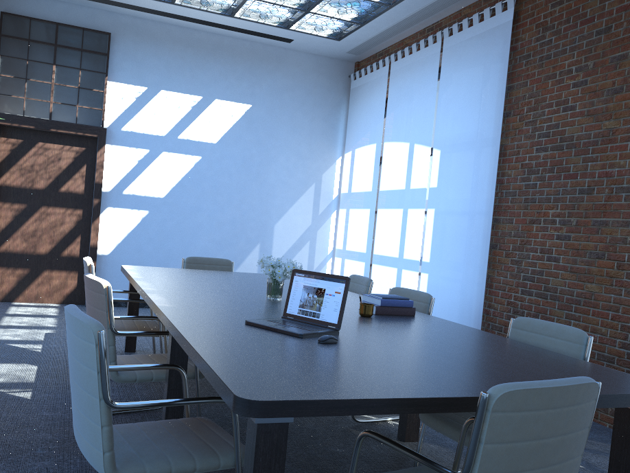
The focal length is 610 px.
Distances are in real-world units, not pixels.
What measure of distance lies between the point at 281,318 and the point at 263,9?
18.5 ft

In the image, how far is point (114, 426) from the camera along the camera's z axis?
2.54 meters

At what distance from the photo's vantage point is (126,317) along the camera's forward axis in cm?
391

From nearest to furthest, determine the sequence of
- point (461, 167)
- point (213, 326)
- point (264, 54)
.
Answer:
1. point (213, 326)
2. point (461, 167)
3. point (264, 54)

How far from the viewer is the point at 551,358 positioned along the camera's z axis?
2811 mm

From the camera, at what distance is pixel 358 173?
902 cm

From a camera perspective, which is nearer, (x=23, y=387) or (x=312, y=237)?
(x=23, y=387)

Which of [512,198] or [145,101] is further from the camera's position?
[145,101]

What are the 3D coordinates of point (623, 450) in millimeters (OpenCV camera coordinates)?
(1221, 847, 2386)

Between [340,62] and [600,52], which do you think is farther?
[340,62]

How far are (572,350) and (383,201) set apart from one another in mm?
5232

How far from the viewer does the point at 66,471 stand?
2981 millimetres

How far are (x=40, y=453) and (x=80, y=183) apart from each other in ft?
18.7

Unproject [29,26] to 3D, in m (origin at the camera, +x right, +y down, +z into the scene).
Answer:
(-3.68, -2.70, 7.89)

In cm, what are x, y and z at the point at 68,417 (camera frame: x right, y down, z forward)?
(-154, 113, 376)

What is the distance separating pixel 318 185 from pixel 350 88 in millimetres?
1603

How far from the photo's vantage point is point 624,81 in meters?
4.83

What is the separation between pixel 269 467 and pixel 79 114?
7.40m

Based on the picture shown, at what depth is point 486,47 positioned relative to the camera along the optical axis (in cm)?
640

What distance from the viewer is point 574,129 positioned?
527 cm

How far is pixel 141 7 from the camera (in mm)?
8922

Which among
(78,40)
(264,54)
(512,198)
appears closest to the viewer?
(512,198)

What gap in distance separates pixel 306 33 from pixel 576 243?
498cm
